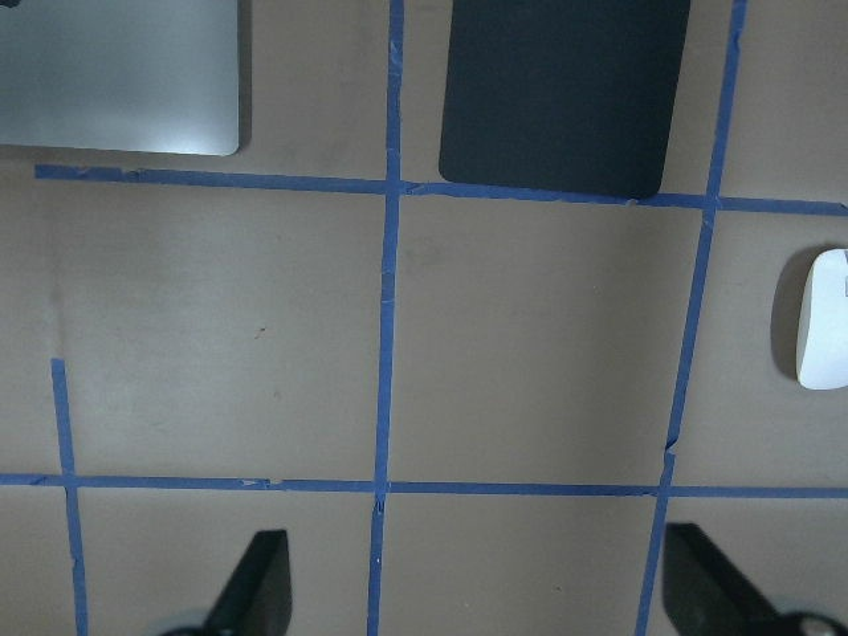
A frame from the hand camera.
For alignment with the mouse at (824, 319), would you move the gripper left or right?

right

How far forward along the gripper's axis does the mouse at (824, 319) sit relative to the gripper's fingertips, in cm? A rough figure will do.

31 cm

